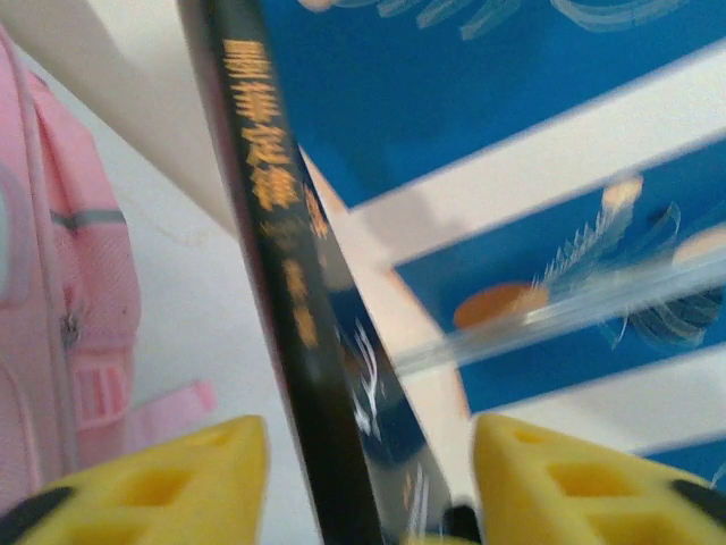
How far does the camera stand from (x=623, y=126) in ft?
1.564

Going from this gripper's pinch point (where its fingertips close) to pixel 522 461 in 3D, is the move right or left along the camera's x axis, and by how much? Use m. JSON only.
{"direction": "right", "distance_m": 0.024}

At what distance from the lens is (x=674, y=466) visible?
60.8 cm

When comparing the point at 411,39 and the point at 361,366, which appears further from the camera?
the point at 411,39

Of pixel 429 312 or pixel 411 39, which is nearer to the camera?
pixel 411 39

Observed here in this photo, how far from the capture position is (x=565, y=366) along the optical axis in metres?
0.730

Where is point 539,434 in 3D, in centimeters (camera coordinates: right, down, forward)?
(3.2, 3.0, 8.1)

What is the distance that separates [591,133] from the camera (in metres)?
0.478

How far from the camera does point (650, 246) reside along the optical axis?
0.659 meters

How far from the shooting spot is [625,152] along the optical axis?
506 mm

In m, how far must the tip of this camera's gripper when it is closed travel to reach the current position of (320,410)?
0.012

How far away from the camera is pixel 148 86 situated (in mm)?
377

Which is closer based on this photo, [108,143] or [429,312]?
[108,143]

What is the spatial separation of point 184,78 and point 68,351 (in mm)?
255

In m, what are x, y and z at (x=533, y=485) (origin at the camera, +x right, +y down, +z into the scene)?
(0.024, 0.031, 0.063)

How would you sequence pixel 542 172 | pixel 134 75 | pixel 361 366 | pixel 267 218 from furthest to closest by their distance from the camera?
pixel 542 172 > pixel 134 75 > pixel 361 366 > pixel 267 218

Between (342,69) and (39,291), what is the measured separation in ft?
0.952

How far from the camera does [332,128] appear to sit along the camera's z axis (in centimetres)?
43.4

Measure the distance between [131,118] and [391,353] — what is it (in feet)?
1.891

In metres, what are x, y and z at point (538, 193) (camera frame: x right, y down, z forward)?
(0.213, -0.095, 0.542)

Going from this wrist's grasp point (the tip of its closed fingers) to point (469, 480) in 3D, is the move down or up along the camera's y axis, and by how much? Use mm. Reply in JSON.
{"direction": "down", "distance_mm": 295}

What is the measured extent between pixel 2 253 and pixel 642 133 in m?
0.571

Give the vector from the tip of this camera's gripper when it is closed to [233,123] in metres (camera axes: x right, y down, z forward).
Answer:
(-0.029, -0.066, 0.001)

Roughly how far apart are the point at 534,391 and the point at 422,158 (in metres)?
0.460

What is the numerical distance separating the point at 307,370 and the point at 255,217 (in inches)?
1.34

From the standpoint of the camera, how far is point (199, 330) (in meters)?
0.400

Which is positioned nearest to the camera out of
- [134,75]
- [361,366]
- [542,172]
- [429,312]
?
[361,366]
